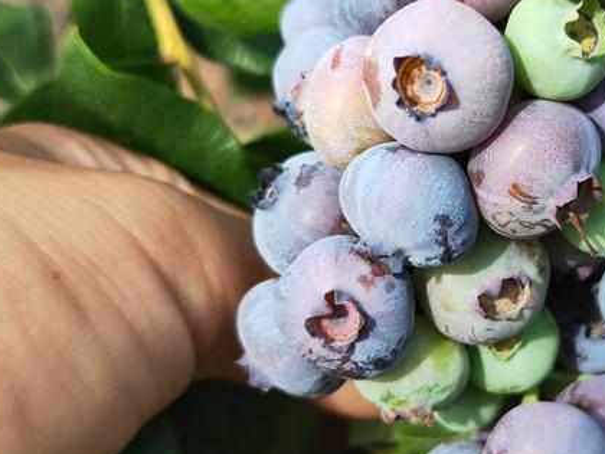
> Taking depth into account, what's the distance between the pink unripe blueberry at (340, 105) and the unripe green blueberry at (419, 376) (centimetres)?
3.2 centimetres
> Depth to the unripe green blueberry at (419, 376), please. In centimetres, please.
18.1 centimetres
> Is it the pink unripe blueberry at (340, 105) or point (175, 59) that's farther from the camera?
Point (175, 59)
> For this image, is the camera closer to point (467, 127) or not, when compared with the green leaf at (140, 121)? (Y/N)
Y
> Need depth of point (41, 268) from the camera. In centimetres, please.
19.9 centimetres
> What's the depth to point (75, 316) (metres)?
0.201 metres
